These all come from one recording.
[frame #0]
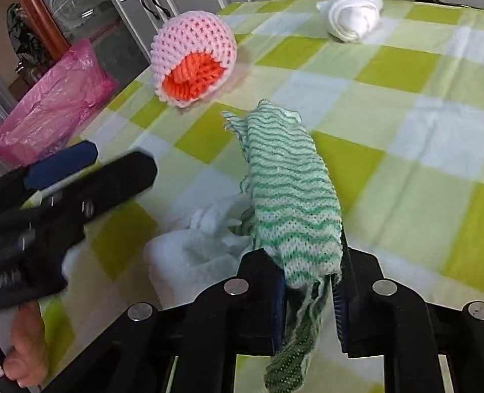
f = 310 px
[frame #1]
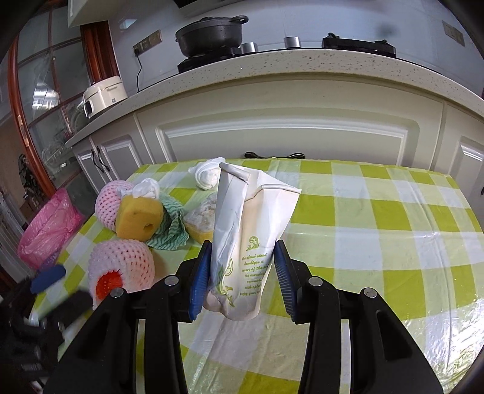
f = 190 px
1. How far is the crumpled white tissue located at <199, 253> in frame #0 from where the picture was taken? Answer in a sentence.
The camera is 6.8 inches from the crumpled white tissue located at <199, 253> in frame #0.
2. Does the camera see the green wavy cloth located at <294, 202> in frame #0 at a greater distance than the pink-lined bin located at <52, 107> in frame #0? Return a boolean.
false
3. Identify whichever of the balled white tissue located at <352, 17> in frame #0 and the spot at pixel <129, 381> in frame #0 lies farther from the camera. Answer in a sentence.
The more distant is the balled white tissue located at <352, 17> in frame #0.
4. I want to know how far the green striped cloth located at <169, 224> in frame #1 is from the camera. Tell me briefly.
Estimated at 8.9 inches.
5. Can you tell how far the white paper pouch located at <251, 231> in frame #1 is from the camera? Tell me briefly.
Roughly 3.9 inches from the viewpoint.
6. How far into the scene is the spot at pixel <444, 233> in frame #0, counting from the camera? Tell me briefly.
Approximately 5.0 inches.
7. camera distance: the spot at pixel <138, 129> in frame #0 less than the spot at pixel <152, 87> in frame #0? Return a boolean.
true
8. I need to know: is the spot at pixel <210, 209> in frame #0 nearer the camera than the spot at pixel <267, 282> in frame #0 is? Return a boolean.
false
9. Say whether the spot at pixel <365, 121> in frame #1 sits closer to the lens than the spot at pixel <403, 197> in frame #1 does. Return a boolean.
false
